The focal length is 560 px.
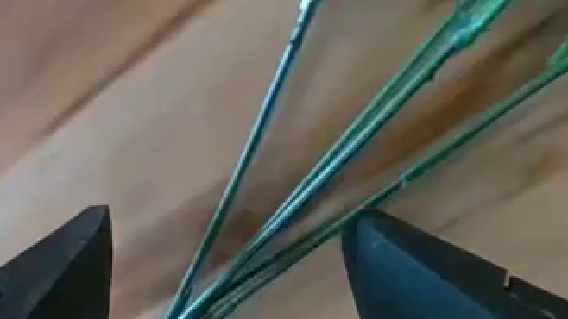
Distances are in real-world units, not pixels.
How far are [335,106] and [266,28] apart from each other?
1.9 cm

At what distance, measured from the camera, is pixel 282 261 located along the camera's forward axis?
0.386ft

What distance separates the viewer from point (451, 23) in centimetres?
9.8

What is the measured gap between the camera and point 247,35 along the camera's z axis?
0.10 meters

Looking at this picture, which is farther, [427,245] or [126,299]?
[126,299]

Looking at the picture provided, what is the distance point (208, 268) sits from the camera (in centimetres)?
11.8

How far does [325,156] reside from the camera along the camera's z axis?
0.11 m

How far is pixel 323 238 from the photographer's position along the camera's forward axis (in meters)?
0.12

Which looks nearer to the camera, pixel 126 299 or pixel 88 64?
pixel 88 64

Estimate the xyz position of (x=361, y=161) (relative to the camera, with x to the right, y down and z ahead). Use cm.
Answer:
(1.4, 0.0, 10.8)

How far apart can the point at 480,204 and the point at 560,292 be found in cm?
2.7

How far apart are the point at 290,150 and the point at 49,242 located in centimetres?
4.7

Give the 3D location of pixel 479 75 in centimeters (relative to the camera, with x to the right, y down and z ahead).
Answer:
(3.3, -1.5, 10.2)

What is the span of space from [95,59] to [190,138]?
0.075 feet

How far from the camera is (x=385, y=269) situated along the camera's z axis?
0.09 meters

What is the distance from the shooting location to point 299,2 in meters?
0.10

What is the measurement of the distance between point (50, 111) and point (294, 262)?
5.7 centimetres

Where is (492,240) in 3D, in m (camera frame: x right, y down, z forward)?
(0.039, 0.015, 0.117)

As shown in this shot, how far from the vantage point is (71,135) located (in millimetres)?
104

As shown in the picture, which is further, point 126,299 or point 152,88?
point 126,299
